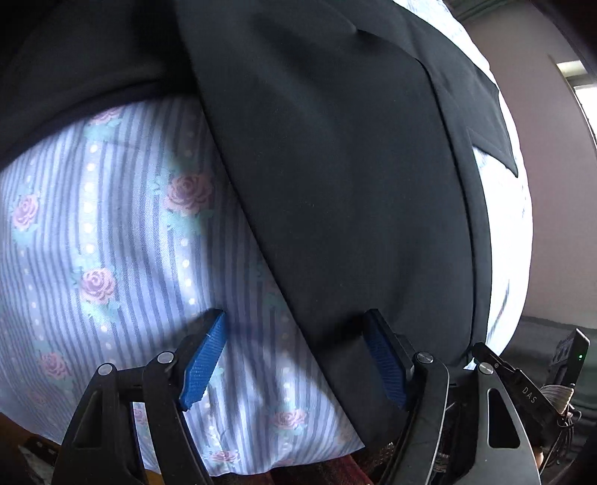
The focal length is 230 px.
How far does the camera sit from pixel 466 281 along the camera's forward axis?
15.2 centimetres

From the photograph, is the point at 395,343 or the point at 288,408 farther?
the point at 288,408

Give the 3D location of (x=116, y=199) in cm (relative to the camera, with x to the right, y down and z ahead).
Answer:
(-8.0, -2.4, 7.7)

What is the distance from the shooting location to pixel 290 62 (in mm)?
88

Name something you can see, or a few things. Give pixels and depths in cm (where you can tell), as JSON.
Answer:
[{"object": "wall", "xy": [552, 186]}, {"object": "bed sheet", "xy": [112, 223], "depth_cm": 7.7}]

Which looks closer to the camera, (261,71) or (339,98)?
(261,71)

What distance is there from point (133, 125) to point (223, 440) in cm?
17.5

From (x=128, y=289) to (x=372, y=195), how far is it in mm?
127

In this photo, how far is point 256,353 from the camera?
10.5 cm

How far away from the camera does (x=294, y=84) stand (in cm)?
8.8

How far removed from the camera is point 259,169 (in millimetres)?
82

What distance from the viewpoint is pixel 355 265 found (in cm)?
10.8

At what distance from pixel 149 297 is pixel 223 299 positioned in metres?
0.035

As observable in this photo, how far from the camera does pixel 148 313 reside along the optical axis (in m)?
0.086

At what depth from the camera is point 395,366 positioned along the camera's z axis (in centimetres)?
7.2

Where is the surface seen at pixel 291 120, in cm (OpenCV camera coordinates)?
(-0.2, -5.8, 8.7)

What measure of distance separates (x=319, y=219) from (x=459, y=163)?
14.5 centimetres
